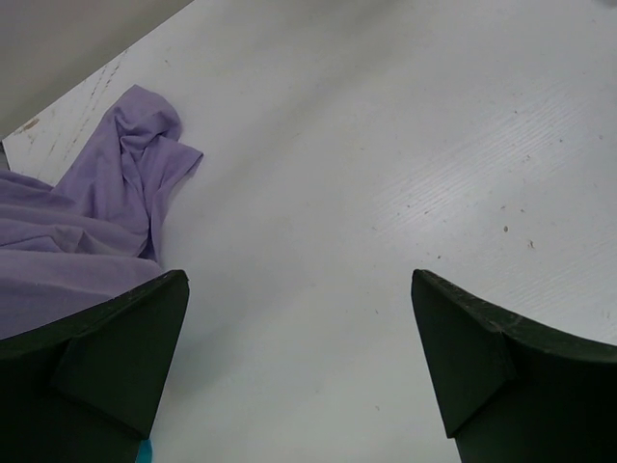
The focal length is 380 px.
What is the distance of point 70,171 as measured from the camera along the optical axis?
0.504 meters

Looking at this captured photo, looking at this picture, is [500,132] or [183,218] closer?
[500,132]

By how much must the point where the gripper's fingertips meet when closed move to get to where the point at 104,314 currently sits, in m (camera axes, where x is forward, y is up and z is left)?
(-0.052, -0.004, 0.048)

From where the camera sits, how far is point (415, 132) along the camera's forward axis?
1.360 feet

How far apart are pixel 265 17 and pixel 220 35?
66 millimetres

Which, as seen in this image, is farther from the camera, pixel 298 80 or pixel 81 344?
pixel 298 80

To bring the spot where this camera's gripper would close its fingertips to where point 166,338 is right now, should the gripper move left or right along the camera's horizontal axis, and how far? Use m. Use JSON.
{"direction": "left", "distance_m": 0.044}

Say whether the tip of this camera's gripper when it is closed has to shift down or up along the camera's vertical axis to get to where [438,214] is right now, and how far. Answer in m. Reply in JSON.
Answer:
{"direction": "up", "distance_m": 0.039}

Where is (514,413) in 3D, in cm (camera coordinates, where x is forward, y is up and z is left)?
(7.5, -3.6, -4.1)

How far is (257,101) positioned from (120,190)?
7.87 inches

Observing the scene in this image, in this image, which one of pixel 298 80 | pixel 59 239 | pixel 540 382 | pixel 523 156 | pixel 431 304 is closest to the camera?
pixel 540 382

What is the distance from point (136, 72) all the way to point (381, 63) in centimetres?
34.4

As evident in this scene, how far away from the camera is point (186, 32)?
0.522 meters

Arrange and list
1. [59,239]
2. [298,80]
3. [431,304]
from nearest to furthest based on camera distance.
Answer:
[431,304] < [59,239] < [298,80]

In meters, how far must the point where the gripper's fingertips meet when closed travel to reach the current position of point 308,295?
0.267

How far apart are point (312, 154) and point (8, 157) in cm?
47.9

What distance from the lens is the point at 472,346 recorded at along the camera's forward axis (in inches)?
3.71

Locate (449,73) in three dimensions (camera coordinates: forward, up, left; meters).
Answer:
(0.417, 0.181, -0.154)

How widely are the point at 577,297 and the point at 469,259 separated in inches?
3.93

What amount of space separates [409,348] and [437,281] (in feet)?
0.905

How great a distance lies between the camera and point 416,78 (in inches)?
16.74

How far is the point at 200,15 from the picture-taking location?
52.2 centimetres

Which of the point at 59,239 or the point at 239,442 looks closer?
the point at 59,239

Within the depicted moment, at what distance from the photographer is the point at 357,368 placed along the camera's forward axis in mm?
386

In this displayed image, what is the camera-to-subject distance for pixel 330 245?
0.416 meters

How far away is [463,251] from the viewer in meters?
0.380

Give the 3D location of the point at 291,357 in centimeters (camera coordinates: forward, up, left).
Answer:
(40.5, -12.9, 2.1)
